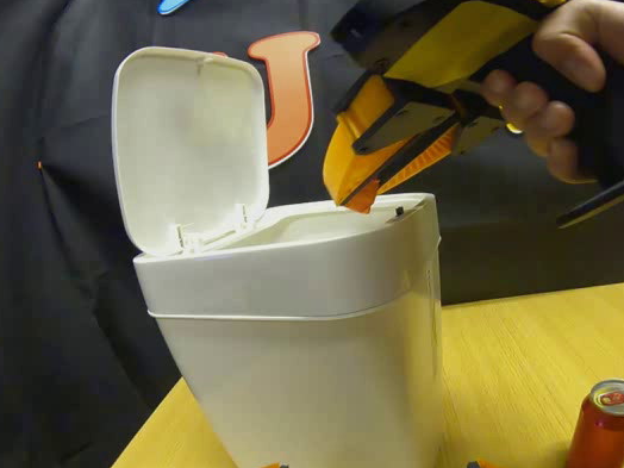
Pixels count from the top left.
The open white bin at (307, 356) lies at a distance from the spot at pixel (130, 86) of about 258 millimetres.
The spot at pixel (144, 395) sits 709 millimetres from the camera.
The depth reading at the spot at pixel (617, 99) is 107 millimetres.
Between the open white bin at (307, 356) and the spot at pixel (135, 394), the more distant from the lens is the spot at pixel (135, 394).
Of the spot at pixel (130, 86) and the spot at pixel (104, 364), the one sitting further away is the spot at pixel (104, 364).
